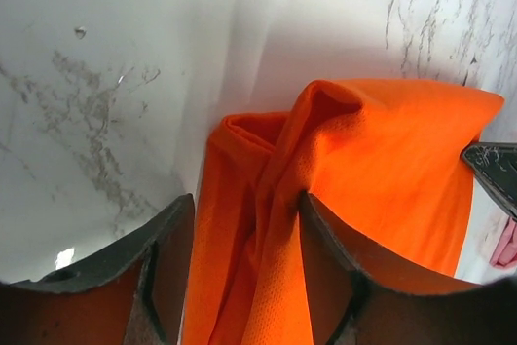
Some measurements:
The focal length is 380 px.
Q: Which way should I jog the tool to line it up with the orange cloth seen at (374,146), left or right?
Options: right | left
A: right
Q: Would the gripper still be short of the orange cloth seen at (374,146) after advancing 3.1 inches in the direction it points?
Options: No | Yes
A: No
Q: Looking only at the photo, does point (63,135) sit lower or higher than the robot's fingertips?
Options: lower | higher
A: higher
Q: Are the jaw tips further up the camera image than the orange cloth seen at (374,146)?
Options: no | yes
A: no
